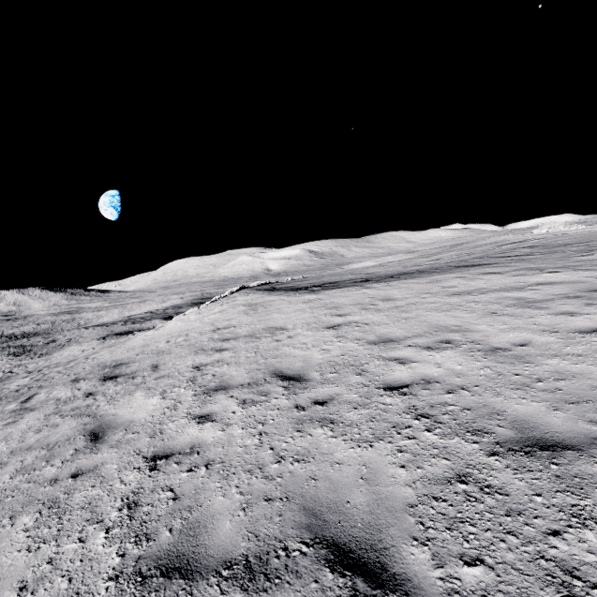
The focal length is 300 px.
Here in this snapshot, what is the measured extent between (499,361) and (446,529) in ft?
12.3

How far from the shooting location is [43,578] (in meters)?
3.06

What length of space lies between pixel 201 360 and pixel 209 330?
12.8 ft

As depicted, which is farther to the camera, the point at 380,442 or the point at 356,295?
the point at 356,295

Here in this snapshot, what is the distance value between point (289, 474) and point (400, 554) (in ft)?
5.22

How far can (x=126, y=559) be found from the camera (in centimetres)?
306

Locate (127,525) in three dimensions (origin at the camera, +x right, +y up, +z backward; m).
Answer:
(-2.00, -2.67, -3.53)

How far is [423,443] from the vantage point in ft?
12.6

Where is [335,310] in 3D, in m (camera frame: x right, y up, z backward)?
(1.34, -0.47, -11.04)

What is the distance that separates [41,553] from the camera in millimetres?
3398

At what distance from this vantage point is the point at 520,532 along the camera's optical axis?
2547 mm

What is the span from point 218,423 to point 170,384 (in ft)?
10.9

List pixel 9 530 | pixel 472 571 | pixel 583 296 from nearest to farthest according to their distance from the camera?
1. pixel 472 571
2. pixel 9 530
3. pixel 583 296

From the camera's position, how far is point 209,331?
512 inches

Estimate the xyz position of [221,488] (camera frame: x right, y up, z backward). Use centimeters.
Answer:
(-97, -241, -379)

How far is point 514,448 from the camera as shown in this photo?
136 inches

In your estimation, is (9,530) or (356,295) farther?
(356,295)

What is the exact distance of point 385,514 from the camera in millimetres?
2972

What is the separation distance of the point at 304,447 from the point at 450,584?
7.43 ft

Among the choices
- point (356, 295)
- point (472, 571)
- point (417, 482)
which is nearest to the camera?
point (472, 571)

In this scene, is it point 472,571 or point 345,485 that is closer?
point 472,571

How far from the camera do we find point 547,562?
2295 millimetres

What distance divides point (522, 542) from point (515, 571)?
28 cm
